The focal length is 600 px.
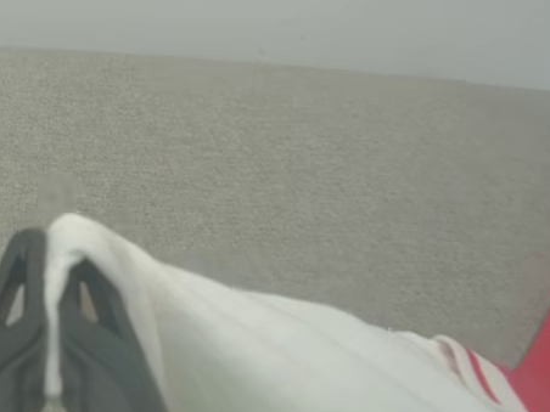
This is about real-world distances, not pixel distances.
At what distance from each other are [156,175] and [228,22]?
37.9 cm

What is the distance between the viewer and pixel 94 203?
269 mm

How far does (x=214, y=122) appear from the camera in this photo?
1.215 feet

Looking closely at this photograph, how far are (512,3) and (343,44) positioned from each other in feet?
0.609

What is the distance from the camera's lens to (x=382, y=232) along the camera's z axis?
0.318 meters

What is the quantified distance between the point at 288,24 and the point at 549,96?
0.244 meters

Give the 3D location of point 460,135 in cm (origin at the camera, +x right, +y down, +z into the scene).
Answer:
(11.5, -4.6, 44.2)

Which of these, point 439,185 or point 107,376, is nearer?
point 107,376

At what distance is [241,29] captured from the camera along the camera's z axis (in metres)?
0.648

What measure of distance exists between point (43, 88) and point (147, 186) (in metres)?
0.124

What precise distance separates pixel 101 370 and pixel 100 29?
1.895 feet

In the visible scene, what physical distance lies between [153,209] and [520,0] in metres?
0.602

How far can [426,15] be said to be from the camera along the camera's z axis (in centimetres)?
71.7

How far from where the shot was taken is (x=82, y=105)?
34.8cm

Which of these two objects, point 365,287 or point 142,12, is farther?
point 142,12

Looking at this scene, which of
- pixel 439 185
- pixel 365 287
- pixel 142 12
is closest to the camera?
pixel 365 287

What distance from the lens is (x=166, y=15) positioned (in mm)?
609

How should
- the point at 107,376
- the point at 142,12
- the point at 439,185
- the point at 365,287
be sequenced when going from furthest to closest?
the point at 142,12 → the point at 439,185 → the point at 365,287 → the point at 107,376

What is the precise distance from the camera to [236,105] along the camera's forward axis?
1.320ft

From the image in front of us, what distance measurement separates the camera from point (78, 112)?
1.109ft

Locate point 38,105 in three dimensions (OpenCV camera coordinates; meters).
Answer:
(-0.136, -0.061, 0.334)

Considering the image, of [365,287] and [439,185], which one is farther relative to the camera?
[439,185]

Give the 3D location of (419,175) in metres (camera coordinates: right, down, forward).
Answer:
(0.077, -0.017, 0.377)
